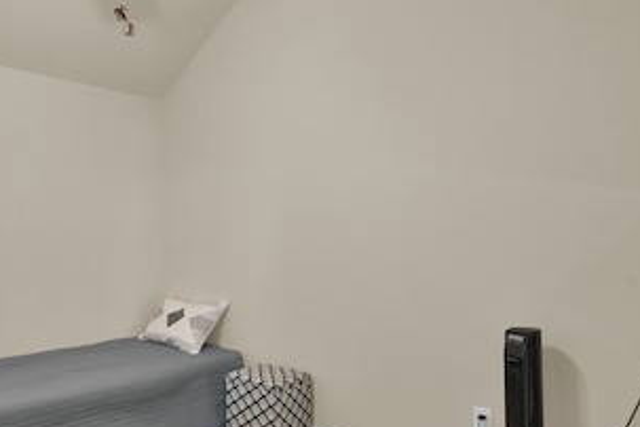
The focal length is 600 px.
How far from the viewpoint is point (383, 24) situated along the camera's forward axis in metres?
3.35

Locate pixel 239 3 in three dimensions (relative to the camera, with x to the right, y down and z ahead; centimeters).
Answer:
(-55, -137, 392)

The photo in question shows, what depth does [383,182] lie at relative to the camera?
334cm

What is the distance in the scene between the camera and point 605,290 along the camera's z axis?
2792 millimetres

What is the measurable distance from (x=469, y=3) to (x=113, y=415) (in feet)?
8.82

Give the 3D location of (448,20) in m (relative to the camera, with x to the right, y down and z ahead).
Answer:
(0.58, -0.94, 3.17)

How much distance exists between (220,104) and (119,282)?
1.43m

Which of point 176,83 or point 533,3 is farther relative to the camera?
point 176,83

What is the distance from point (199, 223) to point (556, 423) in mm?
2381

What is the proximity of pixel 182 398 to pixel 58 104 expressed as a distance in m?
2.06

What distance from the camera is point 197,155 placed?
4.16 metres

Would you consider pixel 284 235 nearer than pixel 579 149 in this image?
No

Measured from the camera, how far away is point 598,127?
281cm

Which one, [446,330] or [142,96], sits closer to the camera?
[446,330]

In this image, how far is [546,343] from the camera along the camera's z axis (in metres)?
2.90

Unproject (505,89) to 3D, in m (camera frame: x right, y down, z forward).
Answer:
(0.80, -0.56, 3.02)

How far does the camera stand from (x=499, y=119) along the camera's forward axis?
303 centimetres

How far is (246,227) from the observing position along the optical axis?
3854mm

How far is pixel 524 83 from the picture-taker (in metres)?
2.97

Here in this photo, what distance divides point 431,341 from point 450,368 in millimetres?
153

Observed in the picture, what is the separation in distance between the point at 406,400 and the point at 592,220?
1221 mm
